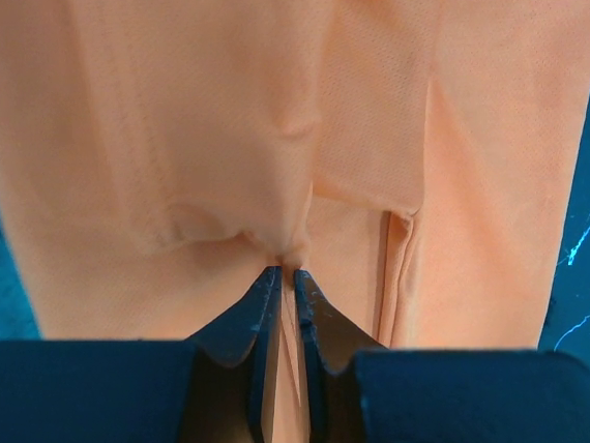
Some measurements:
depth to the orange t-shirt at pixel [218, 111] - 5 in
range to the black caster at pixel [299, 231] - can't see any black caster
